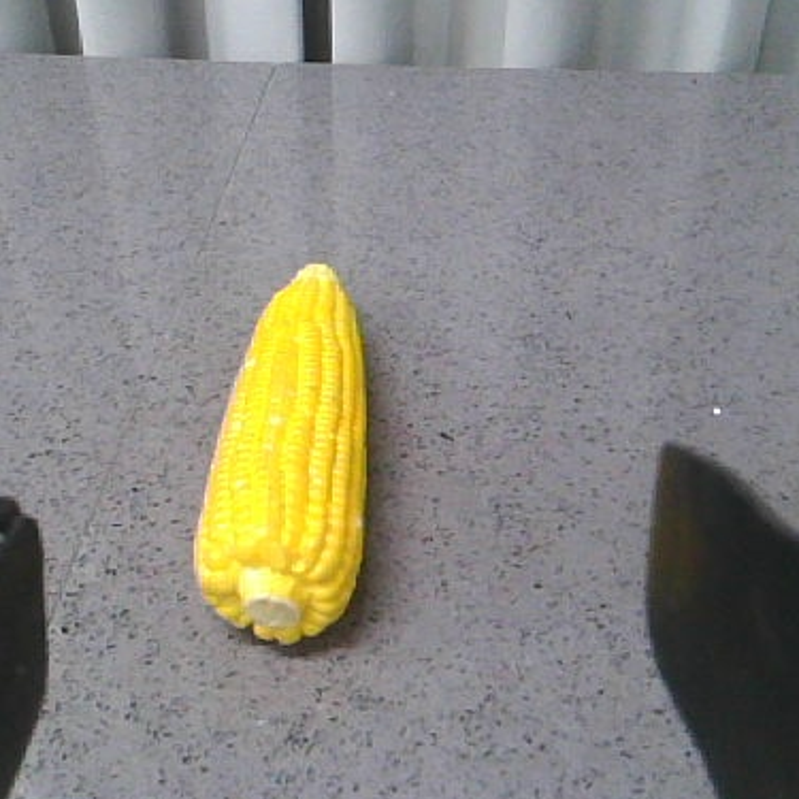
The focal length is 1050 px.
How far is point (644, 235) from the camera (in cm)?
51.4
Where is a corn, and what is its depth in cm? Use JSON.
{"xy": [280, 531], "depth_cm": 30.3}
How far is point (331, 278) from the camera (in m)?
0.43
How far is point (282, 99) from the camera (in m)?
0.65
